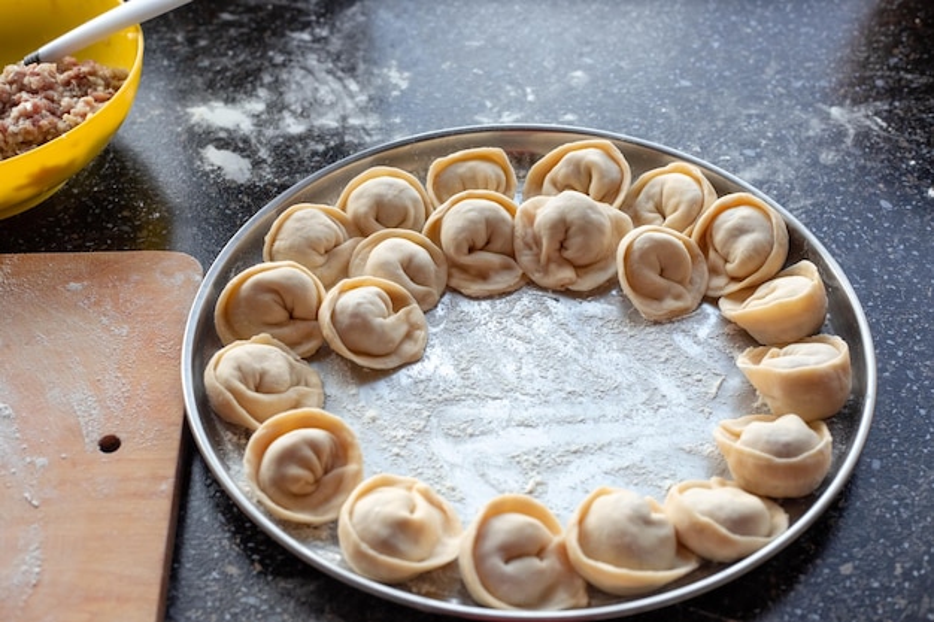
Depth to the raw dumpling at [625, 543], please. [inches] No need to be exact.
about 24 inches

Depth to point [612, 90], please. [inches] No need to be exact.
about 35 inches

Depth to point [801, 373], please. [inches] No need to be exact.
about 26 inches

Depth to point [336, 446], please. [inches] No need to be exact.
about 25 inches

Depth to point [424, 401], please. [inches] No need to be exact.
about 27 inches

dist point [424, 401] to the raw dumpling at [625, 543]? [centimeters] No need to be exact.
about 13 centimeters

